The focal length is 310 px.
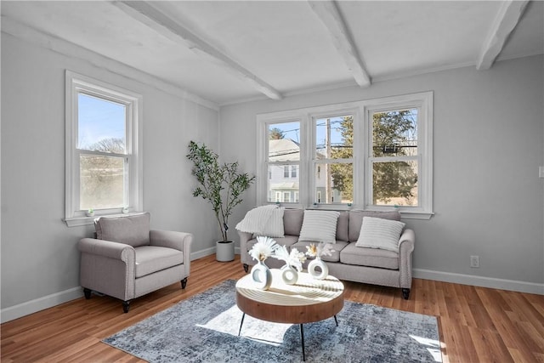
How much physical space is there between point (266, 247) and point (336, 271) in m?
1.43

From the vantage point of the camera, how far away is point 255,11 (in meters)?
2.61

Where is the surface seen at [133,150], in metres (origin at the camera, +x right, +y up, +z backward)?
(-1.81, 0.40, -3.99)

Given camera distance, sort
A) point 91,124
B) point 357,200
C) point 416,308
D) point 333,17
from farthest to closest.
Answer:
point 357,200 → point 91,124 → point 416,308 → point 333,17

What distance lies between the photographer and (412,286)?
12.0 ft

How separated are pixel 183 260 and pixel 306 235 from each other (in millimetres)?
1553

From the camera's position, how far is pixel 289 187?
500cm

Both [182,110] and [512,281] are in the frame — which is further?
[182,110]

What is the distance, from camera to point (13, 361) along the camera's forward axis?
2104mm

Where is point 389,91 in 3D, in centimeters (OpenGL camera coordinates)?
(160, 122, -416)

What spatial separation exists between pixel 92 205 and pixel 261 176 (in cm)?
252

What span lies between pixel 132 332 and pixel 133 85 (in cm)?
293

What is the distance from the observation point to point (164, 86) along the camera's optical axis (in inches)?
171

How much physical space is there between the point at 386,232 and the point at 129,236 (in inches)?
115

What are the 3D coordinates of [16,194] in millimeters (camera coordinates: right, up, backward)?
(-2328, -116, -2797)

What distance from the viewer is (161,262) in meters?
3.22

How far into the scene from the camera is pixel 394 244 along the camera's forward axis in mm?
3412

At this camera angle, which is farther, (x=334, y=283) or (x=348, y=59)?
(x=348, y=59)

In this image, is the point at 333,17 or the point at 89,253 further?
the point at 89,253

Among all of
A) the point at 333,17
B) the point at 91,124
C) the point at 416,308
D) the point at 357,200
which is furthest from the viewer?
the point at 357,200

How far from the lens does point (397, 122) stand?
4.21 meters

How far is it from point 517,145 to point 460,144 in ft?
1.81

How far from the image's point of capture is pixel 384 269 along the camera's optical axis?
3.32 m
